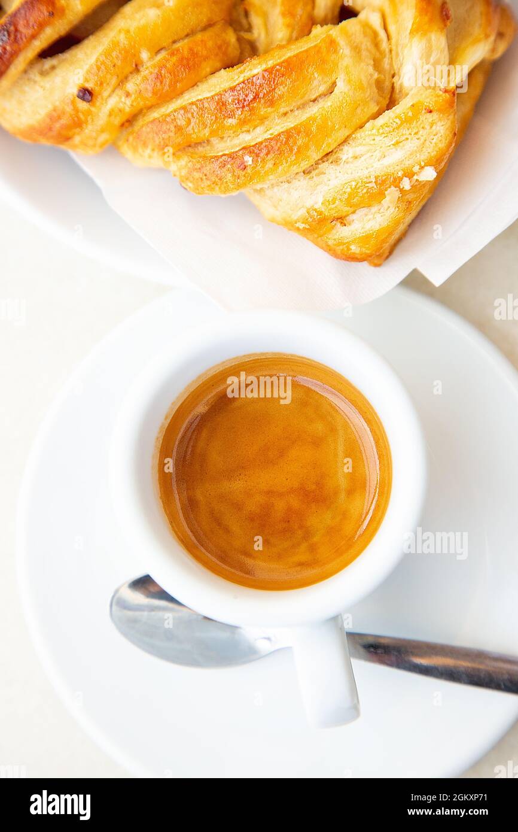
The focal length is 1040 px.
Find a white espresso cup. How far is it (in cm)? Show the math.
Position in the image: (247, 601)
Opposite edges: (221, 318), (337, 723)
Size in pixels = sqrt((337 - 221)^2 + (723 - 318)^2) = 421 px
True size: about 8.6 cm
Depth = focal length * true size / size in pixels = 1040 * 8.6 / 421 = 21.2 cm
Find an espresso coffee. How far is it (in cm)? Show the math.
Position in the image: (274, 471)
Opposite edges: (192, 383), (353, 558)
Size in pixels = sqrt((353 - 192)^2 + (558 - 383)^2) = 238 px
True size: about 5.4 cm
Depth = focal length * true size / size in pixels = 1040 * 5.4 / 238 = 23.6 cm
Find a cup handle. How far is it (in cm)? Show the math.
Position in the image: (325, 673)
Opposite edges: (316, 624), (335, 725)
Size in pixels = sqrt((335 - 316)^2 + (725 - 624)^2) = 103 px
True size: about 2.0 cm
Depth = focal length * true size / size in pixels = 1040 * 2.0 / 103 = 20.2 cm
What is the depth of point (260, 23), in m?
0.222
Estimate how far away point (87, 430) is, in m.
0.252
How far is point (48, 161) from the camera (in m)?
0.242
